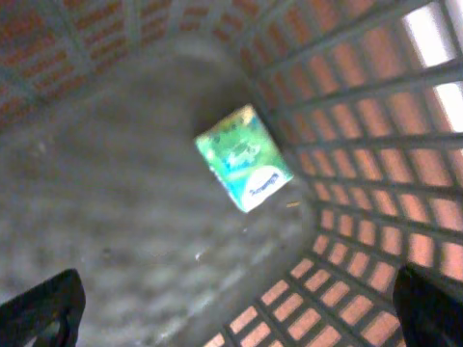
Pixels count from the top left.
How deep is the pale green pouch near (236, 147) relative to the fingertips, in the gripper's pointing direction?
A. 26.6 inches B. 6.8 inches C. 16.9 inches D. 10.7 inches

B

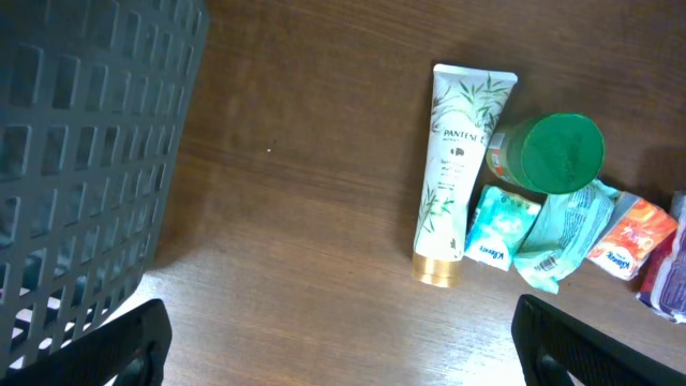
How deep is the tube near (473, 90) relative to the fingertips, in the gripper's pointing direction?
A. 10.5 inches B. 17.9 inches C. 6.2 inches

A

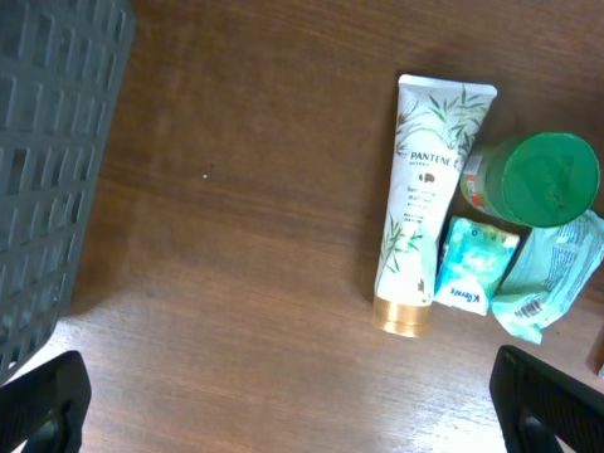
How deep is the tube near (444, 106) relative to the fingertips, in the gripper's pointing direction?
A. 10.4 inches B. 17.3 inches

A

